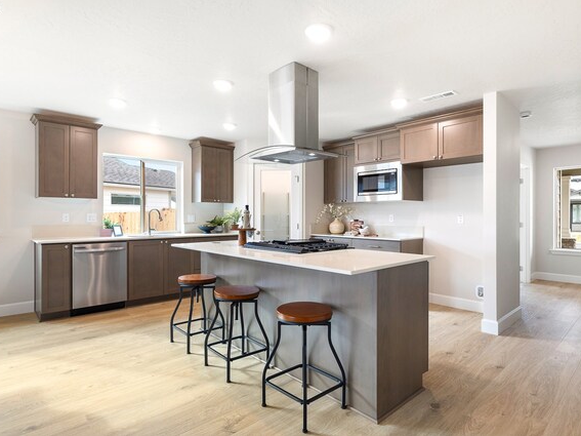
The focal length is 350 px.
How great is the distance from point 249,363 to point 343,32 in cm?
259

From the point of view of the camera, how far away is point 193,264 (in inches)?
202

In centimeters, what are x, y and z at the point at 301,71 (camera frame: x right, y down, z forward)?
(9, -120, 287)

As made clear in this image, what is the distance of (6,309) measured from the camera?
4.06m

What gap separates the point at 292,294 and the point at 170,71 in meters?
2.16

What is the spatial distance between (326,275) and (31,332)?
3206mm

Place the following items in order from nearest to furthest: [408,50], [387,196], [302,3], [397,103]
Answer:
[302,3]
[408,50]
[397,103]
[387,196]

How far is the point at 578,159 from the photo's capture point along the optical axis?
613 centimetres

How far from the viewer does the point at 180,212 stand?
563 centimetres

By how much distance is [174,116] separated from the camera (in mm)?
4359

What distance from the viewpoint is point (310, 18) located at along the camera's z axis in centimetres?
221

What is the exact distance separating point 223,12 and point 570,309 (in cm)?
521

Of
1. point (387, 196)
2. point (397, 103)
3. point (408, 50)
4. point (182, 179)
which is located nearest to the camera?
point (408, 50)

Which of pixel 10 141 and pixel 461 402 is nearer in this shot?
pixel 461 402

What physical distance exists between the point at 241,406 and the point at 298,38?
2485mm

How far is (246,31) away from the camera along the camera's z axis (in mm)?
2359

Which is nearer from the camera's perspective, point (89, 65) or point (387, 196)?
point (89, 65)

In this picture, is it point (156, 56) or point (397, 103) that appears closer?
point (156, 56)

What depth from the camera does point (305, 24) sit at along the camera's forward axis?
7.43 feet

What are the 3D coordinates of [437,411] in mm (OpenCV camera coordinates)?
(899, 1190, 2170)

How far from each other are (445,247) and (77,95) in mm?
4734

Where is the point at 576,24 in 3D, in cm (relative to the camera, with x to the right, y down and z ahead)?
(184, -125, 230)

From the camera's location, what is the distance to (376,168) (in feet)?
16.2
